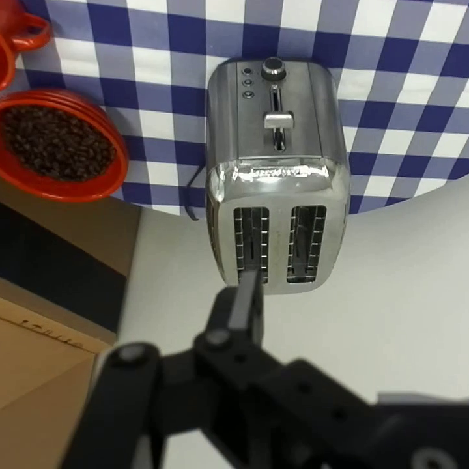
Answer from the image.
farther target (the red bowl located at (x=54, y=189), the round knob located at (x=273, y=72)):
the red bowl
